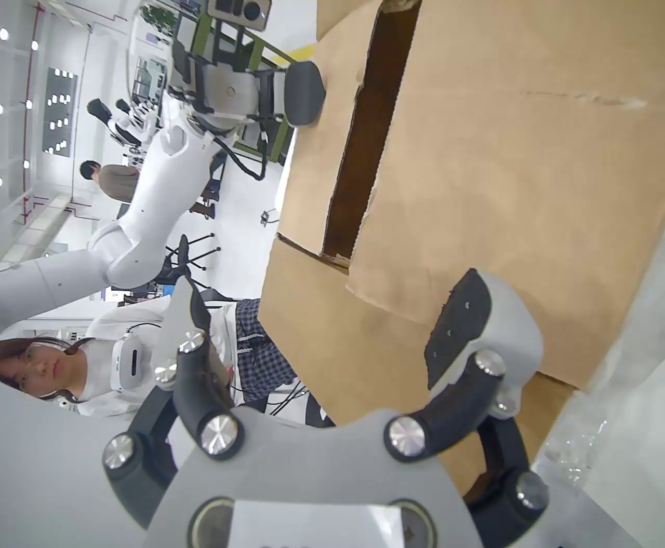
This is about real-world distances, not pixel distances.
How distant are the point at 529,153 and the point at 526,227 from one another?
3.7cm

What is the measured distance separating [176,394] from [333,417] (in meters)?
0.176

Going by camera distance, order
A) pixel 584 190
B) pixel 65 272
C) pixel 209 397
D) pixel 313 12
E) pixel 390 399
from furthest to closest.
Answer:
pixel 313 12
pixel 65 272
pixel 390 399
pixel 584 190
pixel 209 397

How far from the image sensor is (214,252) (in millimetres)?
3108

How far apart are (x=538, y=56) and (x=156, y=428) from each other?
223mm

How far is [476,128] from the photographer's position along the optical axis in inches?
5.24

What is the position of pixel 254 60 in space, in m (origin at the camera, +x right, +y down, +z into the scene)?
(-0.383, -1.160, 1.381)

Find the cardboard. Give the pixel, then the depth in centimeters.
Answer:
(493, 154), 12.6 centimeters

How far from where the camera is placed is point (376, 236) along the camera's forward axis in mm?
185

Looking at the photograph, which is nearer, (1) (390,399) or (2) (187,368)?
(2) (187,368)

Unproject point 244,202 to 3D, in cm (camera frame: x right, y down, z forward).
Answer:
(-79.0, -60.1, 253.0)

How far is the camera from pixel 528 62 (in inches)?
4.46

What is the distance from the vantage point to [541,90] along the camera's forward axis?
10.9cm

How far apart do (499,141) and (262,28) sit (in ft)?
0.914

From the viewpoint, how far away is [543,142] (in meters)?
0.109

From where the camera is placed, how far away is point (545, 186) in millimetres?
108

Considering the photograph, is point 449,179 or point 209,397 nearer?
point 209,397

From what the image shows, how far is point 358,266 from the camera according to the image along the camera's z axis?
19.7cm
